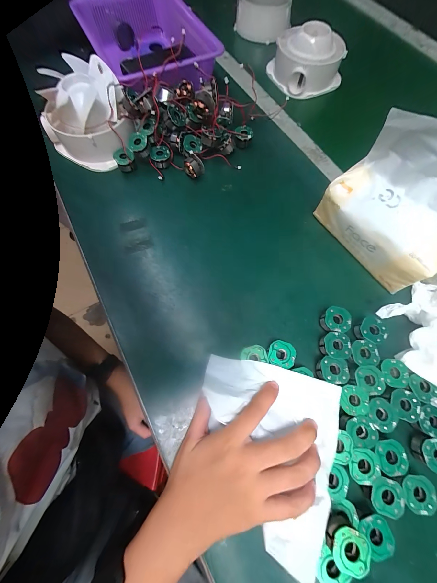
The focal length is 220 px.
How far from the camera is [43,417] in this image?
220mm

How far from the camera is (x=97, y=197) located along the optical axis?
374mm

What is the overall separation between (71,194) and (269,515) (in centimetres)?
49.4

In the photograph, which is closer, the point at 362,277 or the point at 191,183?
the point at 362,277

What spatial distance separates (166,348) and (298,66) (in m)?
0.613

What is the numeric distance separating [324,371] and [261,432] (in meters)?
0.096

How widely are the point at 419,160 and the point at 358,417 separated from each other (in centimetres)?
27.1

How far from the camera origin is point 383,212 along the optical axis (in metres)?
0.253

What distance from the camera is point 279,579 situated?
216 mm

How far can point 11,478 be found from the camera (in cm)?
17.9

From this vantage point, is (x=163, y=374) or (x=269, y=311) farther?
(x=163, y=374)

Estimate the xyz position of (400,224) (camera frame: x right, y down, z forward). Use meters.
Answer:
(0.205, -0.075, 0.246)

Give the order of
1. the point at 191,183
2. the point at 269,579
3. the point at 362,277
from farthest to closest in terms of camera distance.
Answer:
the point at 191,183
the point at 362,277
the point at 269,579

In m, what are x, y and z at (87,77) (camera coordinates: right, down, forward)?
(-0.197, -0.321, 0.329)

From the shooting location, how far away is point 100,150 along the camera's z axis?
352 mm

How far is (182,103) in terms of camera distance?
14.05 inches

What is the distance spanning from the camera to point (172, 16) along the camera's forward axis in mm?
454

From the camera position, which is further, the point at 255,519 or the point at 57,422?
the point at 57,422

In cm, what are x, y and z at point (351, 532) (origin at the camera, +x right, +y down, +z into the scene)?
(11.2, 20.4, 18.5)

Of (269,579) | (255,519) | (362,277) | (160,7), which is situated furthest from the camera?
(160,7)

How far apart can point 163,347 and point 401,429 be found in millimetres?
382

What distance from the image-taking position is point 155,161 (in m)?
0.361

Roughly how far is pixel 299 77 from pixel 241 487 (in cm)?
66.1
